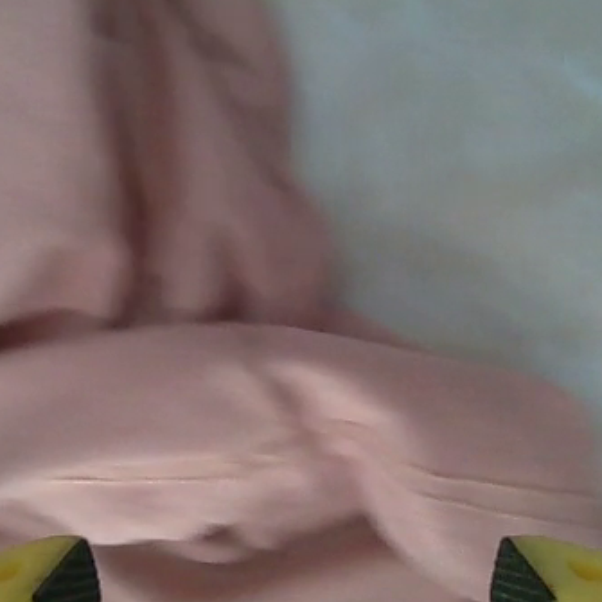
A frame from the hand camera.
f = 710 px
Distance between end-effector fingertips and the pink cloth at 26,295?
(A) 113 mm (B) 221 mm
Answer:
(A) 113 mm
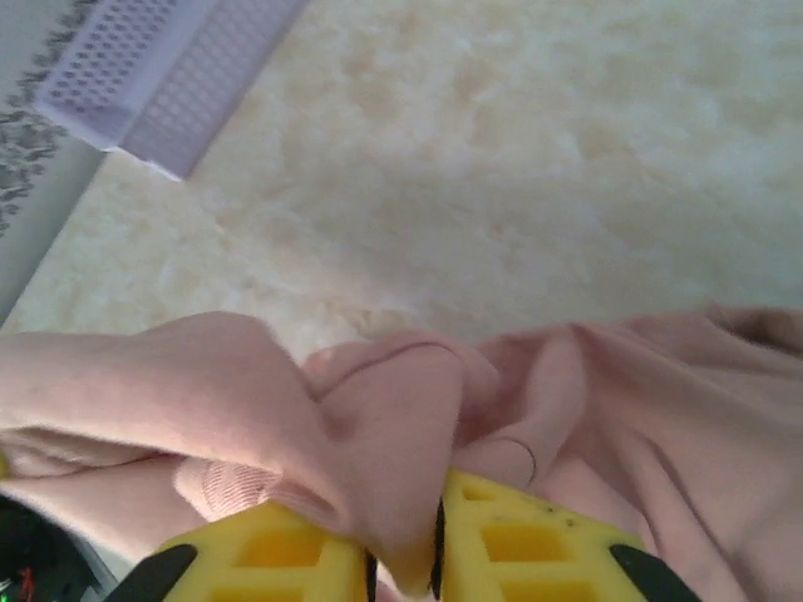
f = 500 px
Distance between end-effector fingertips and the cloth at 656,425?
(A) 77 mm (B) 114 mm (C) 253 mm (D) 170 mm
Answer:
(D) 170 mm
